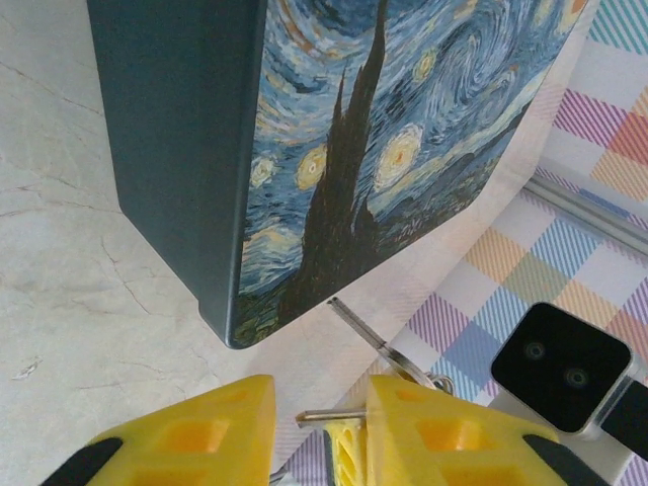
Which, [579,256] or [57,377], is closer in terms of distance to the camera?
[57,377]

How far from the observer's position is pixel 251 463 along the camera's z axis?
0.065 metres

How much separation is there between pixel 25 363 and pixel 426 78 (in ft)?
0.615

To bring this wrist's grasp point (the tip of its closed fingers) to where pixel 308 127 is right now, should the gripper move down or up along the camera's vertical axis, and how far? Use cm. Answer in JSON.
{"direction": "up", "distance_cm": 6.0}

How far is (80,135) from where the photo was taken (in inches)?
4.96

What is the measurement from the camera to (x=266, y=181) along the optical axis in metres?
0.086

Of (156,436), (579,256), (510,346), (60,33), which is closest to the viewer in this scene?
(156,436)

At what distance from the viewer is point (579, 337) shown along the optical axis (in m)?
0.159

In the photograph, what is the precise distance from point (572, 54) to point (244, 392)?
56.8cm

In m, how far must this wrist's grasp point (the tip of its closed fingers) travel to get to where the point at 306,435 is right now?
0.648

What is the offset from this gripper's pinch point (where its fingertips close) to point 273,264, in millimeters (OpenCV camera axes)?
(-13, -30, 16)

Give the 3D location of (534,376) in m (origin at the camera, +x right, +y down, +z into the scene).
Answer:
(0.090, 0.055, 0.164)

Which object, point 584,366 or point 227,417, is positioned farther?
point 584,366

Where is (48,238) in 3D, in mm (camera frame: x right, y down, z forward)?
(-95, -2, 139)

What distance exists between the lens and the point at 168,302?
0.206m

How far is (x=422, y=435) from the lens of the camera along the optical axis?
0.070 m

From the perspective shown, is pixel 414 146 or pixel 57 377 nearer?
pixel 414 146

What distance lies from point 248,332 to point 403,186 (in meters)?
0.072

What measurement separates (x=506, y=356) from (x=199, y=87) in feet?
0.537

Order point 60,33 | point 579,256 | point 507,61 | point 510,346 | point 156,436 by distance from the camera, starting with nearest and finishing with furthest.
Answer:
point 156,436
point 60,33
point 507,61
point 510,346
point 579,256

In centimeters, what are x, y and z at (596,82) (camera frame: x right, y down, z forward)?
(36.1, -21.0, 51.0)

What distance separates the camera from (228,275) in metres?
0.099

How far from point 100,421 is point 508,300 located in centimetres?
70.4

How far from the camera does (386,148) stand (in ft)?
0.376

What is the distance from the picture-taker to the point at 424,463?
2.24 inches

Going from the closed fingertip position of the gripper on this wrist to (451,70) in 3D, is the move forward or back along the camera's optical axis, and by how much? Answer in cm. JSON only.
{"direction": "forward", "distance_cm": 2.1}

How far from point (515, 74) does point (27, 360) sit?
0.750 feet
